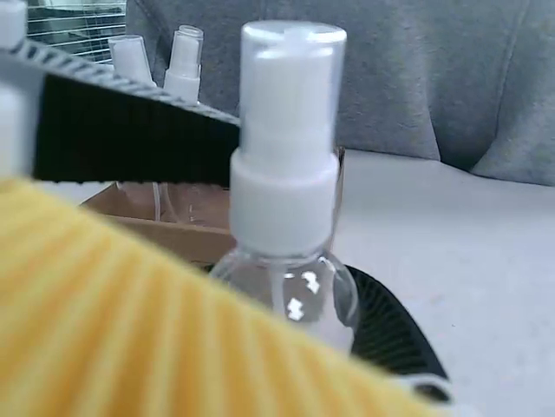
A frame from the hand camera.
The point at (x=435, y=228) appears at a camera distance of 13.8 in.
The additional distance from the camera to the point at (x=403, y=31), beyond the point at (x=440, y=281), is 4.6 in.
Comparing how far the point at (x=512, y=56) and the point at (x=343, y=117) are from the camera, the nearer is the point at (x=512, y=56).
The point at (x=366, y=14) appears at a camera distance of 15.7 in.
